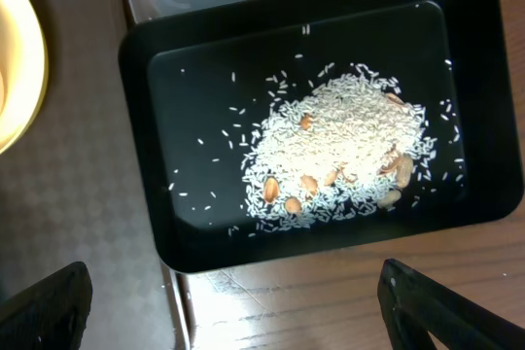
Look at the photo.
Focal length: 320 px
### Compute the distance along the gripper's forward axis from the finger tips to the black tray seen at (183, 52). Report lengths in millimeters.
208 mm in the pointing direction.

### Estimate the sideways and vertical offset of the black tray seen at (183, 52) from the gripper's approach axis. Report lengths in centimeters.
Shift 4 cm left and 5 cm up.

